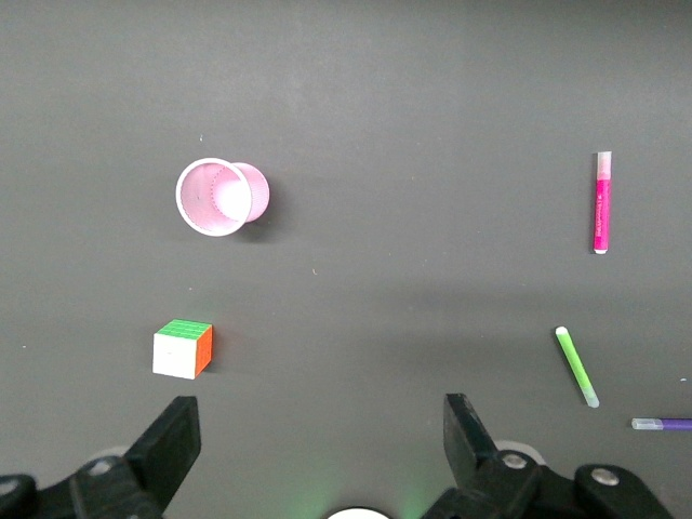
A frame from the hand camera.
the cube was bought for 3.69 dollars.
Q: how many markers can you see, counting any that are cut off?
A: there are three markers.
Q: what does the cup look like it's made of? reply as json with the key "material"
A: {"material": "plastic"}
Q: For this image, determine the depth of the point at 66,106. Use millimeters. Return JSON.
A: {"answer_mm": 573}
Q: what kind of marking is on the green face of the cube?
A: a grid of lines
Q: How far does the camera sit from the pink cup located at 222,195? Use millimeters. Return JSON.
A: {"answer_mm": 581}
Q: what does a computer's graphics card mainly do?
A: it handles drawing the images and video shown on the screen.
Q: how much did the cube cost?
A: 3.69 dollars
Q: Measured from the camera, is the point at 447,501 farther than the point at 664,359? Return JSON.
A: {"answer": false}
